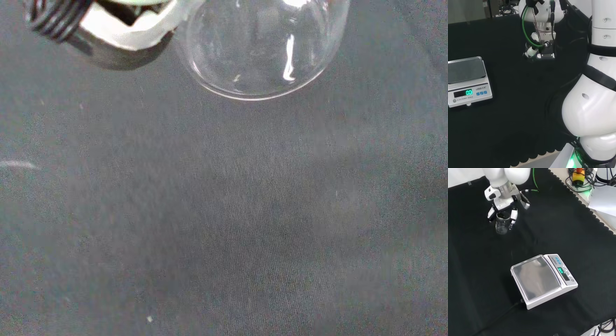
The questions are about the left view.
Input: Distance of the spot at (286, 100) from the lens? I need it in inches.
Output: roughly 9 in
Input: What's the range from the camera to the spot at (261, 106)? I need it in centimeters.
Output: roughly 23 cm
